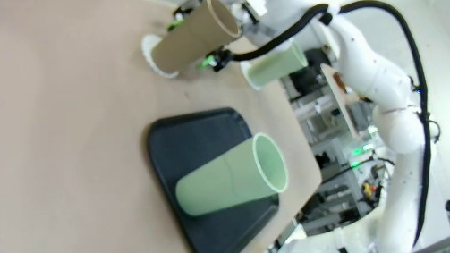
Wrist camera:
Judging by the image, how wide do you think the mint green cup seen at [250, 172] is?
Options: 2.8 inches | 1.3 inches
2.8 inches
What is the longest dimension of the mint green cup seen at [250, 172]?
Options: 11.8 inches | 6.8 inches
6.8 inches
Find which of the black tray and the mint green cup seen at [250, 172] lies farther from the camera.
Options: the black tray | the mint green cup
the black tray
